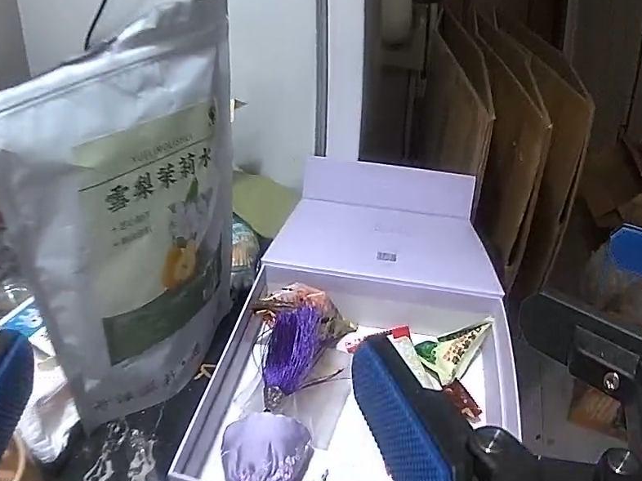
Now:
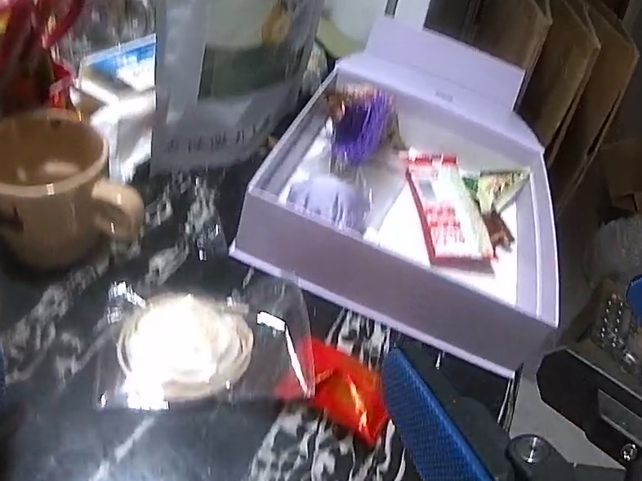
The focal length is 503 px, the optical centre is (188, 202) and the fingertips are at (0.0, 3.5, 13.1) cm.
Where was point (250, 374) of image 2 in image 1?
out of view
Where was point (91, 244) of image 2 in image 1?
out of view
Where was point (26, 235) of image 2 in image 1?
out of view
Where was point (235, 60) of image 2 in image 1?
[140, 317]
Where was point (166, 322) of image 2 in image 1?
out of view
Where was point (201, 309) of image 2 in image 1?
out of view
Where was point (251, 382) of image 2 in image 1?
out of view
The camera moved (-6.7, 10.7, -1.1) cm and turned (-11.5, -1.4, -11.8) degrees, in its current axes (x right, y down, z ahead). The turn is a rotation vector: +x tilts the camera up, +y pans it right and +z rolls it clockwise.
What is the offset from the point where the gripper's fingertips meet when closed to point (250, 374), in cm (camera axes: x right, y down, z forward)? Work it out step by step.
Match in image 1: out of view, so can't triangulate
Estimated depth ~ 26.6 cm
Right of the camera ~ 3.5 cm
Down from the camera ~ 9.5 cm
From the fingertips = (right, down, depth) - fingertips = (3.5, 9.5, 26.6) - (0.0, 3.5, 13.1) = (3.5, 6.0, 13.5) cm
Between the fingers? no
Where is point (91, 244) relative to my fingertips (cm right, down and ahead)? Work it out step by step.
Match in image 1: out of view, so can't triangulate
Estimated depth ~ 32.1 cm
Right of the camera = (x - centre x) * depth / focal length = (91 - 188) * 32.1 / 503 = -6.2 cm
Down from the camera = (y - centre y) * depth / focal length = (244 - 202) * 32.1 / 503 = 2.7 cm
From the fingertips = (right, down, depth) - fingertips = (-6.2, 2.7, 32.1) - (0.0, 3.5, 13.1) = (-6.2, -0.8, 19.0) cm
Between the fingers? no
